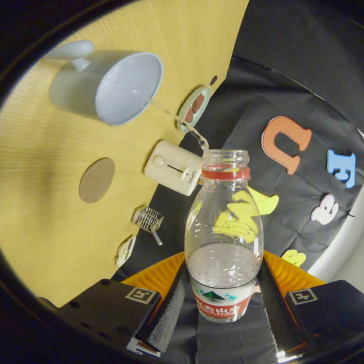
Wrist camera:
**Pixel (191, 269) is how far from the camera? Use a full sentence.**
The range from the camera to pixel (191, 269) is 4.1 inches.

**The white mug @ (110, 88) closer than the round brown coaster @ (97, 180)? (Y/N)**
Y

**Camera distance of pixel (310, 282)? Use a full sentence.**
The range from the camera to pixel (310, 282) is 2.3 inches.

